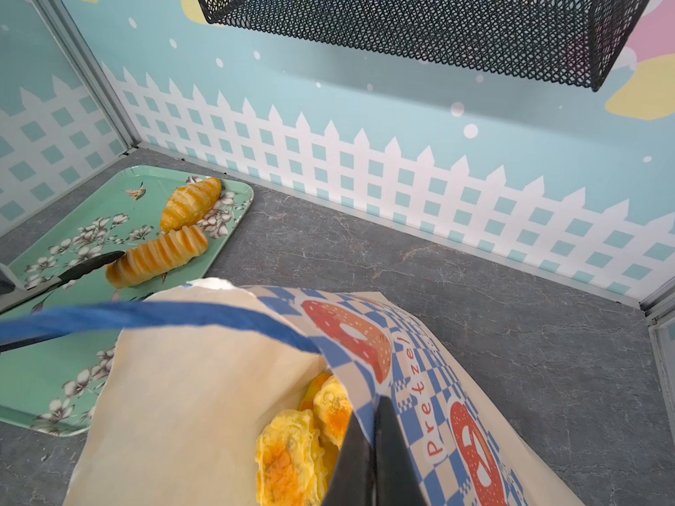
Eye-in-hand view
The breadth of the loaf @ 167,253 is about 5.5 centimetres.
